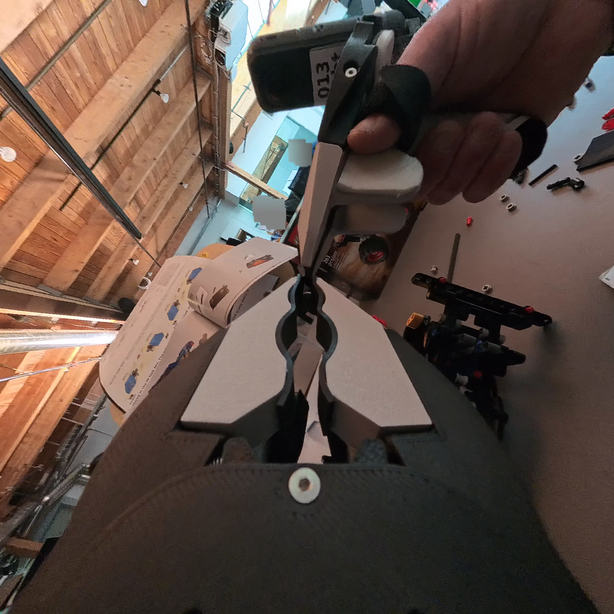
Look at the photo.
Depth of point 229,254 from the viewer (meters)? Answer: 0.410m
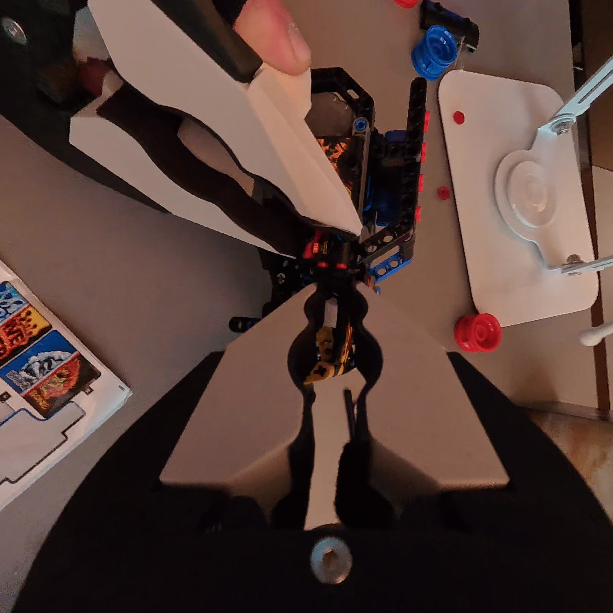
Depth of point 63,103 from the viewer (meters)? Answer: 0.128m
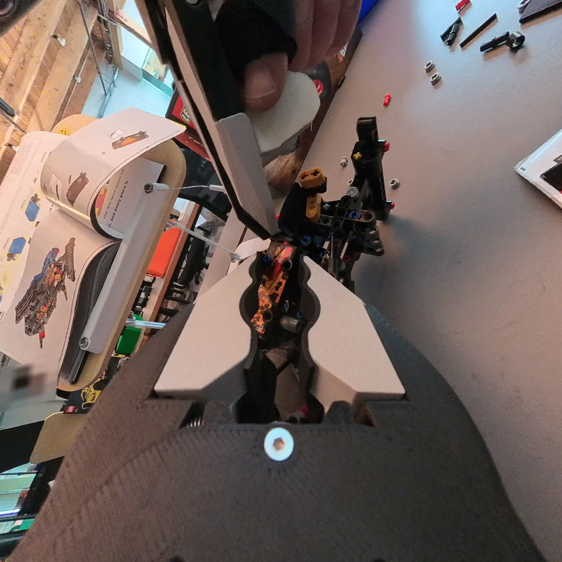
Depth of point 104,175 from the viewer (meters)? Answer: 0.229m
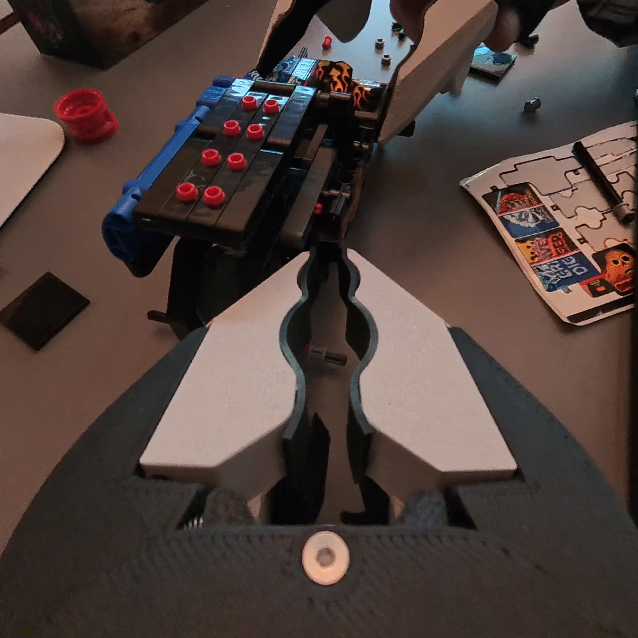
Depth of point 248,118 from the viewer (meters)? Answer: 0.129m
